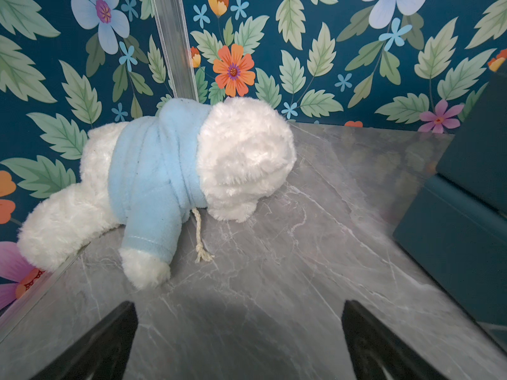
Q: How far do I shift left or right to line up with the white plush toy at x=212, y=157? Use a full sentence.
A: The side offset from the fingertips to the white plush toy at x=212, y=157 works out to 2.5 cm left.
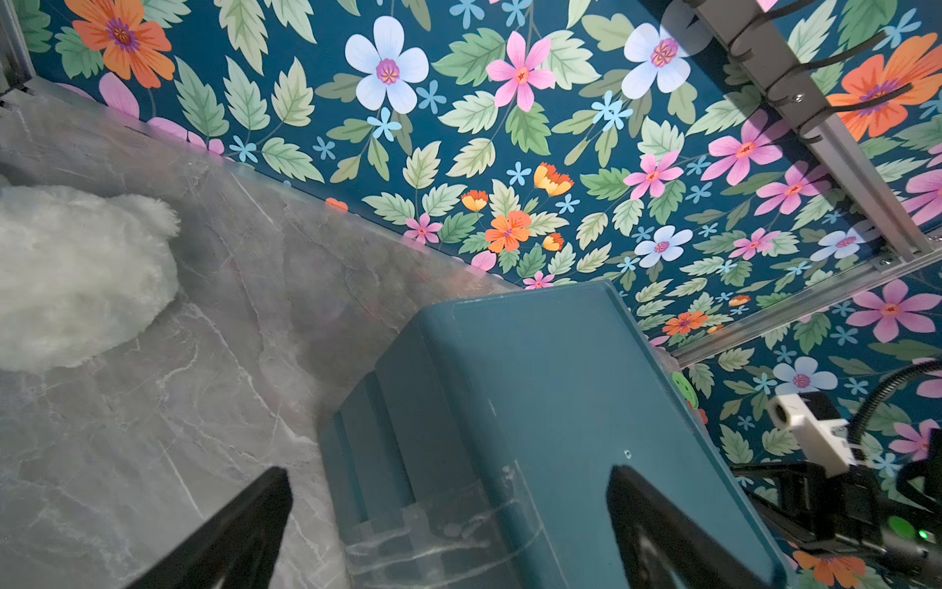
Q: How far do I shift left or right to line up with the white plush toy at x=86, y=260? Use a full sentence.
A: The side offset from the fingertips to the white plush toy at x=86, y=260 works out to 21.8 cm left.
